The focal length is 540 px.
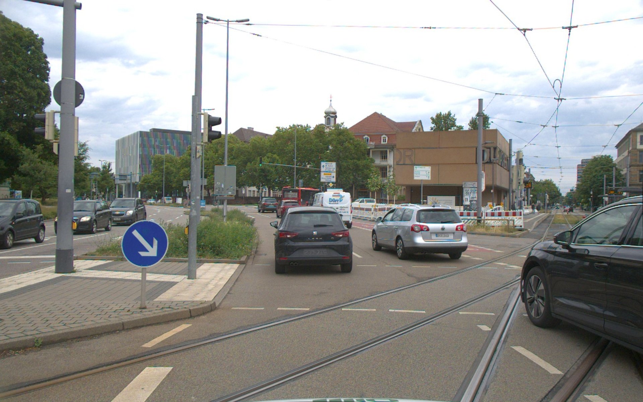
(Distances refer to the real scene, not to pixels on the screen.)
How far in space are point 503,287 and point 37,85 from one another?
1918 inches

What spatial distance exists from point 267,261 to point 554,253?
9.75m

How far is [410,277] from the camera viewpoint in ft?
38.4

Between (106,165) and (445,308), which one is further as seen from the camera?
(106,165)

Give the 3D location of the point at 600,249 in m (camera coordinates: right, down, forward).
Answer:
(2.98, 0.54, 5.89)

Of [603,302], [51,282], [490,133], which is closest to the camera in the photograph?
[603,302]

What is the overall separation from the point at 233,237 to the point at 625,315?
1220 cm

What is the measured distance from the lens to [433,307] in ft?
26.6

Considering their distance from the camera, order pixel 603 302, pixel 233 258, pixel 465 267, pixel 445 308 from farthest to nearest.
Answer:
pixel 233 258
pixel 465 267
pixel 445 308
pixel 603 302

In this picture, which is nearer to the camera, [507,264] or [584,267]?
[584,267]

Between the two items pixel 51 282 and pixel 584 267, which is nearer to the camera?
pixel 584 267

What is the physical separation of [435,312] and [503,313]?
1052mm

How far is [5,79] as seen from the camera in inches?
1774

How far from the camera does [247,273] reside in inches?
490

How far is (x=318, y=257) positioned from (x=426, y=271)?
296cm

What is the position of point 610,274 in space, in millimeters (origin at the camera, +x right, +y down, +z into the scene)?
(2799, 721, 5330)

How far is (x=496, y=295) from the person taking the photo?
31.5 ft

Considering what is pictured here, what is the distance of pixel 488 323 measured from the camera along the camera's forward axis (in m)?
7.09

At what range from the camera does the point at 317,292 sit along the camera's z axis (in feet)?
31.6

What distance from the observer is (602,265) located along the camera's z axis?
553 cm

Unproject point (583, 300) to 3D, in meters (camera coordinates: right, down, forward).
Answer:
(2.77, 1.06, 5.83)

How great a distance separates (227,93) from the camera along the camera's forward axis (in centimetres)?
3359

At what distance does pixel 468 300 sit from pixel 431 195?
44833 millimetres
